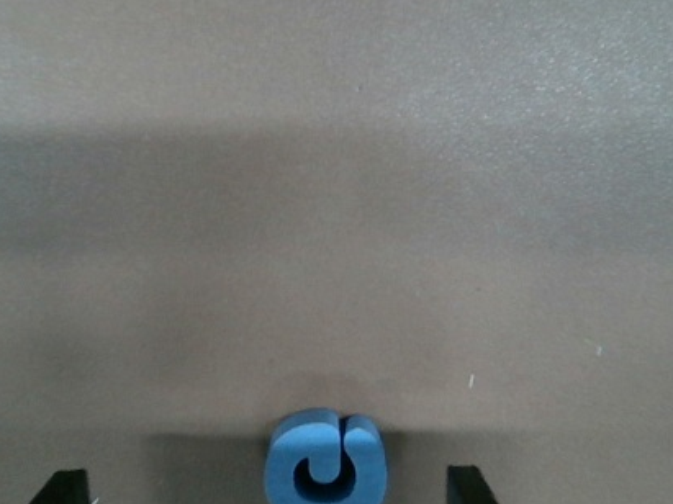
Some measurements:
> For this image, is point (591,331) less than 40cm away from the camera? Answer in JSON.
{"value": true}
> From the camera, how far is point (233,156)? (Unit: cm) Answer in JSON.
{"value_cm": 15.2}
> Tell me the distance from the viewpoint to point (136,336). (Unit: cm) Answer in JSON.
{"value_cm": 15.9}
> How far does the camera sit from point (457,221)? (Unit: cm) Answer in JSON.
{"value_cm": 15.6}
